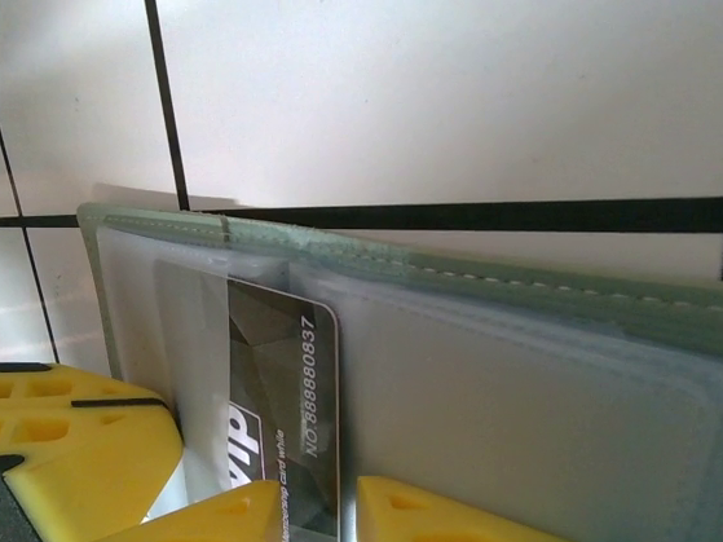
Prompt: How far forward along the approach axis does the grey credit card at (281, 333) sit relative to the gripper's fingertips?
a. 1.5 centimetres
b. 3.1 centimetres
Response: a. 1.5 centimetres

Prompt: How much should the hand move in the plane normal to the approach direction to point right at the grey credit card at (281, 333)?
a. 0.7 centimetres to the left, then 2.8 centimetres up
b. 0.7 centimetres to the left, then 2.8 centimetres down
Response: a. 0.7 centimetres to the left, then 2.8 centimetres up

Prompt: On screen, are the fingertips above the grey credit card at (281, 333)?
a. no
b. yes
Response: a. no

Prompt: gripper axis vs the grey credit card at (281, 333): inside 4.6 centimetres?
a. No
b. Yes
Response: b. Yes

